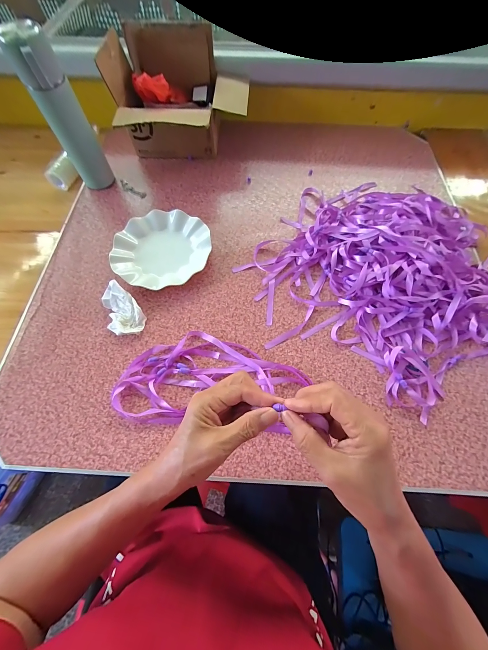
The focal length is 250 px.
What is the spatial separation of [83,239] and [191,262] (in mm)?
229

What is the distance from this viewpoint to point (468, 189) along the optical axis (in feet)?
1.966

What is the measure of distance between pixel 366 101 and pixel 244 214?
45.7 centimetres

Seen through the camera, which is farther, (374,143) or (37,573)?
(374,143)

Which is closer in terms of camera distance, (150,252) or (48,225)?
(150,252)

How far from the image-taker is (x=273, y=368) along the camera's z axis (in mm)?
401

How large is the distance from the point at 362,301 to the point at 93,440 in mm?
479

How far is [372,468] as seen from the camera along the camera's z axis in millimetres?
202

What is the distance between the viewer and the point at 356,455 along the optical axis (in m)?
0.208

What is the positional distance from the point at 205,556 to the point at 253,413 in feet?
0.681

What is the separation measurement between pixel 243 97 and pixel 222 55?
11.9 centimetres

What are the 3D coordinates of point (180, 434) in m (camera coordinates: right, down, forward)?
(-0.062, 0.107, 0.245)

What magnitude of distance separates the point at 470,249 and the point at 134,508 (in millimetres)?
699

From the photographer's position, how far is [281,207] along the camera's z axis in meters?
0.550

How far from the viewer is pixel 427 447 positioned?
1.175ft

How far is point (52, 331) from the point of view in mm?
429

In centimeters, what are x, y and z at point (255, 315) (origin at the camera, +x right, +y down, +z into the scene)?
(2.1, -1.7, 44.7)

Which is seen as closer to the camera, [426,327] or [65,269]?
[426,327]

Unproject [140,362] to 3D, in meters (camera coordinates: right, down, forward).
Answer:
(-0.167, 0.060, 0.405)

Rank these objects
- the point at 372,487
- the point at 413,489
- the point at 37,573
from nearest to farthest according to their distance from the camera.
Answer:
1. the point at 372,487
2. the point at 37,573
3. the point at 413,489

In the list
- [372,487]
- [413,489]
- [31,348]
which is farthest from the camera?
[31,348]

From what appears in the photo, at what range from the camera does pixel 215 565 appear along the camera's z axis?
0.959ft

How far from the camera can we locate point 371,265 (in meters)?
0.439
